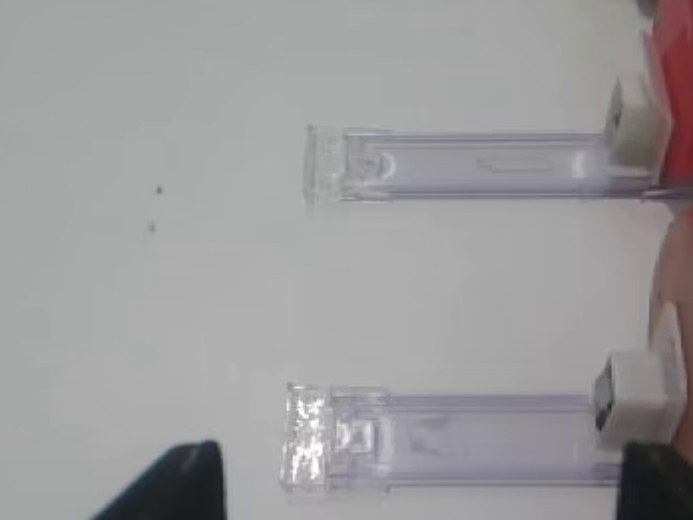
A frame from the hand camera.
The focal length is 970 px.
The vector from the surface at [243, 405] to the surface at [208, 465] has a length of 0.25m.
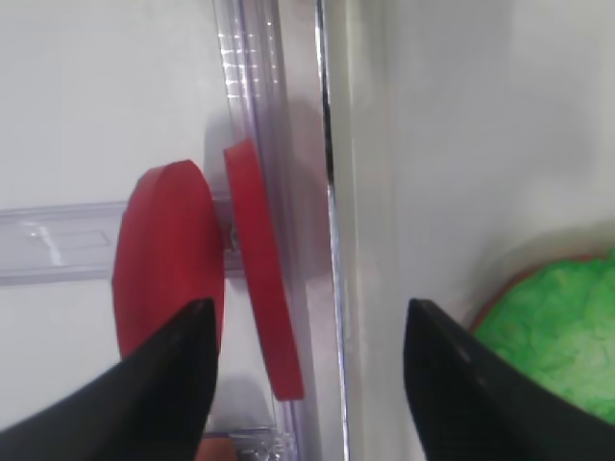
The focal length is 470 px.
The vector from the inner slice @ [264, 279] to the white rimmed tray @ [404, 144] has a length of 0.09m.
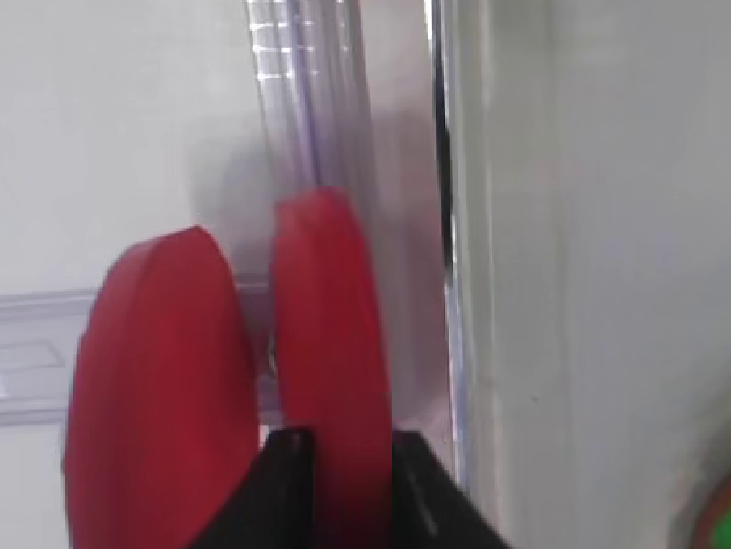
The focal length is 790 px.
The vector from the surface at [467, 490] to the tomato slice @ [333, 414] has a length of 0.11m.
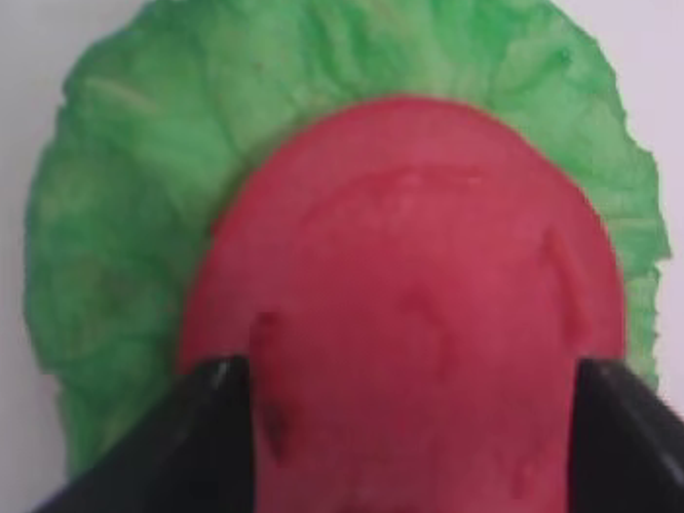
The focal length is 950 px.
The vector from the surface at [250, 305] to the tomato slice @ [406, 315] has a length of 0.02m.
